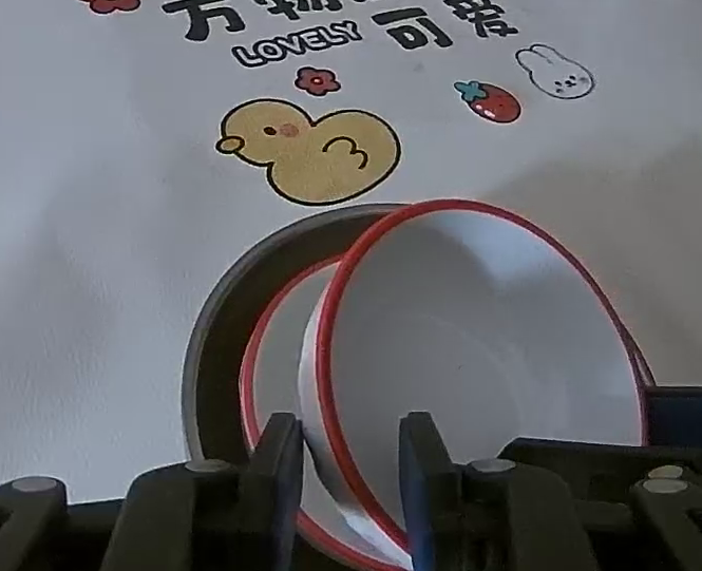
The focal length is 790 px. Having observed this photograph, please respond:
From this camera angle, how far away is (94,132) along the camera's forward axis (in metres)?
0.285

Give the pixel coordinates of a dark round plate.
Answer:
[219,329]

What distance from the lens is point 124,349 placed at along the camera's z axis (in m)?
0.234

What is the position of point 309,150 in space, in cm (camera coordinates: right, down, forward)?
(-1.6, -5.3, 30.6)

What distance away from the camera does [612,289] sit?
30.0cm

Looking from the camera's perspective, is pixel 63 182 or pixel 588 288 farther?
pixel 63 182

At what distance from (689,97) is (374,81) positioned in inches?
7.41

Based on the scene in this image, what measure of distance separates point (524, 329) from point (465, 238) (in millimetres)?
29

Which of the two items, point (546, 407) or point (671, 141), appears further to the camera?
point (671, 141)

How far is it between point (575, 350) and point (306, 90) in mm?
187

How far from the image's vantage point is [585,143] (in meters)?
0.352

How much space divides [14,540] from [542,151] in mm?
302

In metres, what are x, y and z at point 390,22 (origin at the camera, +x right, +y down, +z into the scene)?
(0.019, -0.129, 0.374)

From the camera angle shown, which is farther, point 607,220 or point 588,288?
point 607,220

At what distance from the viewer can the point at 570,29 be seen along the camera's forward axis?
0.411m

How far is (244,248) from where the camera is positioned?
0.886 feet

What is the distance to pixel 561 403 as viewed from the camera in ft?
0.612

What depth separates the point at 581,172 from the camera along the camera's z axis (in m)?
0.338
